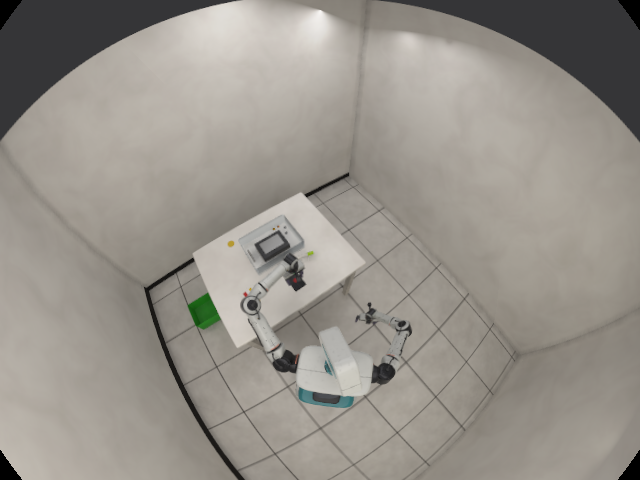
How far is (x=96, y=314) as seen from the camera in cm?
106.8

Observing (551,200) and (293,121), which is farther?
(293,121)

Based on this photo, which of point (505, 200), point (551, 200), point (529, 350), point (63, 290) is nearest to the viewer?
point (63, 290)

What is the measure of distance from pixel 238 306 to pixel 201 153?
1236 mm

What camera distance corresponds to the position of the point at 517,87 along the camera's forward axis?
2.778 ft

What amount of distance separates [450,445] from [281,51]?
379.1 centimetres

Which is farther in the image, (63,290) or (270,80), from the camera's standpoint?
(270,80)

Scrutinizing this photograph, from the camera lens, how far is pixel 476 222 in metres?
1.746

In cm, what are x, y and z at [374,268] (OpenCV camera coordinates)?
(58.2, 30.4, 240.1)

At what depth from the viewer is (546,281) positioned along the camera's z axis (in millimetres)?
1254

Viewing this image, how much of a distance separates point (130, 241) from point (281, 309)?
1.600 meters

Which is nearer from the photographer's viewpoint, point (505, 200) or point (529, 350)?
point (505, 200)

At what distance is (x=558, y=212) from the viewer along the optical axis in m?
0.992

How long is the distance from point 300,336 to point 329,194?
5.869 ft

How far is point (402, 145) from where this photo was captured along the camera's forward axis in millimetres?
2052

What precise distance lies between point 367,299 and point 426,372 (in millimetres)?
969

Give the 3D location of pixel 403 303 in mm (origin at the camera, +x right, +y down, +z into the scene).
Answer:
(852, 648, 2188)

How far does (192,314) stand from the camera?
6.470ft

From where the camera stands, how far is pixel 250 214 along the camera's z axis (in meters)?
2.526

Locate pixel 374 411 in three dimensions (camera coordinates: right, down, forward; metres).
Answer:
(0.489, 1.538, 1.629)

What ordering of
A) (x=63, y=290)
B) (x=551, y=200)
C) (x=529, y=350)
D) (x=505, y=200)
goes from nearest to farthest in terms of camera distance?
1. (x=63, y=290)
2. (x=551, y=200)
3. (x=505, y=200)
4. (x=529, y=350)

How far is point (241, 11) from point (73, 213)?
193.8 cm

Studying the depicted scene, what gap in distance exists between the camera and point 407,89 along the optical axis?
1.608 meters
